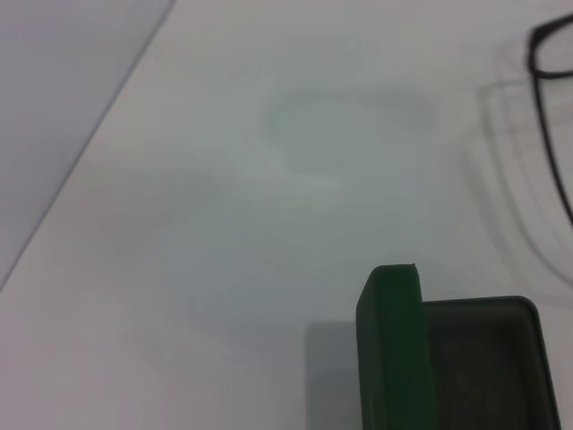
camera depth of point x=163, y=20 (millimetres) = 394
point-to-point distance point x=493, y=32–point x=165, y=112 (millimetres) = 216
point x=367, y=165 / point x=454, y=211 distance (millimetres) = 57
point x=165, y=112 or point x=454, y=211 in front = point x=454, y=211
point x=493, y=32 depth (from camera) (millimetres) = 346
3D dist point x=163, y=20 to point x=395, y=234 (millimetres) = 229
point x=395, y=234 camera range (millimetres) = 306
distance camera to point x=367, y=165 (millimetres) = 325
